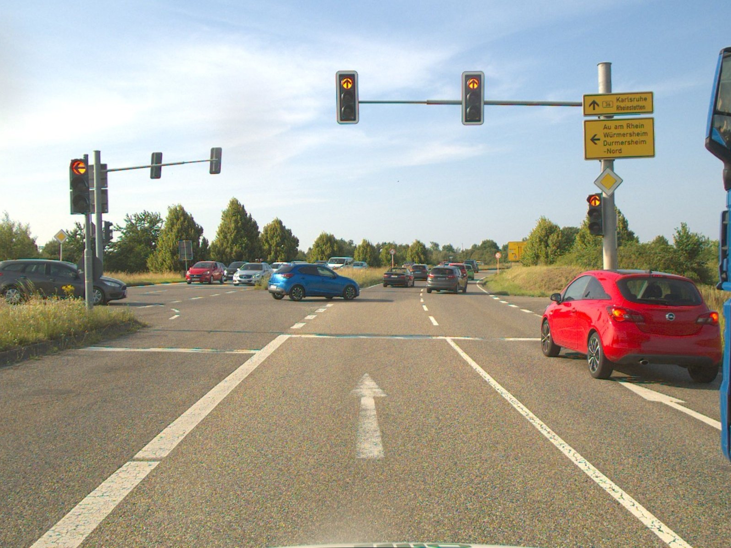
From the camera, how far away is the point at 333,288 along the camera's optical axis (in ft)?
101

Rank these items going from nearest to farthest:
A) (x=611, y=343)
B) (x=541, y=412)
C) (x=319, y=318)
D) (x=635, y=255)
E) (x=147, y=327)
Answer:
(x=541, y=412) → (x=611, y=343) → (x=147, y=327) → (x=319, y=318) → (x=635, y=255)

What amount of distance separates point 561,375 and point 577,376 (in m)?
0.24

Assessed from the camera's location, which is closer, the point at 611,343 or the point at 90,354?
the point at 611,343

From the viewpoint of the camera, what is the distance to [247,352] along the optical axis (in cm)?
1287

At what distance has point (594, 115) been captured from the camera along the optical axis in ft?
69.4

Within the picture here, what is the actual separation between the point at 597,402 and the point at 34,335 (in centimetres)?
925

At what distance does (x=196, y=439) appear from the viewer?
257 inches

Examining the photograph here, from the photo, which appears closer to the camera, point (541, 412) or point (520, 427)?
point (520, 427)

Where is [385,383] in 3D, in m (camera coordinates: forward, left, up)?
(9.68, -0.27, -1.37)

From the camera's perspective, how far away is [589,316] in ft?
35.1

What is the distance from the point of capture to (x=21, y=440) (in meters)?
6.41

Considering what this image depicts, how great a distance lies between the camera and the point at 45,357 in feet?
39.1

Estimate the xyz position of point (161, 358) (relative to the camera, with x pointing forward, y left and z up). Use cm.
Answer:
(1193, 328, -129)

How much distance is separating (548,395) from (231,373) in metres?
4.32

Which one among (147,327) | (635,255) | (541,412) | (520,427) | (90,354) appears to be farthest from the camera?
(635,255)

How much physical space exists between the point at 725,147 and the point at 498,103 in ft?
57.1

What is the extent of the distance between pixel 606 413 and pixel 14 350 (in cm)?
890

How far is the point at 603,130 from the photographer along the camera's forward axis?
2113cm

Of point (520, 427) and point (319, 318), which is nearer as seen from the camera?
point (520, 427)

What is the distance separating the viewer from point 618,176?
69.6ft

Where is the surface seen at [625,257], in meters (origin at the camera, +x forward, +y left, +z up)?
(42.51, -15.02, 0.90)

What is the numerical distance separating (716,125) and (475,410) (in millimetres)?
4049
